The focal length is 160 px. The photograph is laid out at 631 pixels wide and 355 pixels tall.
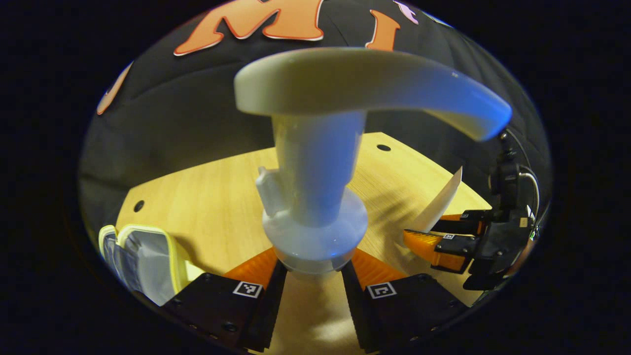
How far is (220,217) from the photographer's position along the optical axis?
298 mm

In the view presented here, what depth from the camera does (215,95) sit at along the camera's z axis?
0.883ft

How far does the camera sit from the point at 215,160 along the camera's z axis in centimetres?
40.5

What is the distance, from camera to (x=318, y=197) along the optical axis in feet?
0.21

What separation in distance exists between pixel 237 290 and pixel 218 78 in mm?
426

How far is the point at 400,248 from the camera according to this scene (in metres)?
0.24

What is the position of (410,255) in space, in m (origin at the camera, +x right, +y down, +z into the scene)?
(0.175, 0.156, 0.221)

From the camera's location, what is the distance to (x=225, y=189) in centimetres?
37.1

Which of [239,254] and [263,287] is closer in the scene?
[263,287]

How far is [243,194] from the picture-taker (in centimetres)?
35.9

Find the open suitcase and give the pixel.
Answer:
(140, 259)

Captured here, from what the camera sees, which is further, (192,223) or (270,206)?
(192,223)

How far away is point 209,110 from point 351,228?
417 mm

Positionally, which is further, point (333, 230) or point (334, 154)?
point (333, 230)

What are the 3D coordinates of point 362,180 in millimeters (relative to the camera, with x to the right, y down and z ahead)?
(121, 0, 393)

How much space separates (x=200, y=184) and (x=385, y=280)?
1.625ft

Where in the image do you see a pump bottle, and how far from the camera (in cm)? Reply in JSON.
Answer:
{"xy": [315, 196], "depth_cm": 6.3}

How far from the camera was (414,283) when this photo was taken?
0.06 meters

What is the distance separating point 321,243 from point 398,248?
0.24 meters
